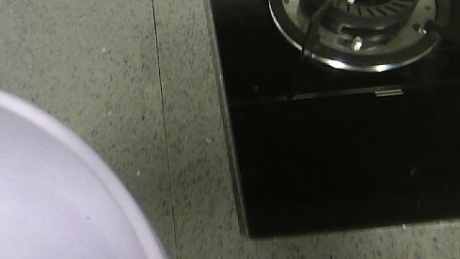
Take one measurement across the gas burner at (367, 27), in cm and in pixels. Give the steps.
Physical size ≈ 13.8 cm
Edge pixels: (278, 27), (424, 27)
Apparent size = 424 - 278 = 146 px
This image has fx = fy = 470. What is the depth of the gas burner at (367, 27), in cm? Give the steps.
Distance = focal length * physical size / apparent size = 470 * 13.8 / 146 = 44.4 cm
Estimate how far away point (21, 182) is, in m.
0.148
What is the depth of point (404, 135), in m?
0.411
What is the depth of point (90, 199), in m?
0.142
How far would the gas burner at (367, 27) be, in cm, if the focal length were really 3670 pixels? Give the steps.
Distance = focal length * physical size / apparent size = 3670 * 13.8 / 146 = 346.9 cm
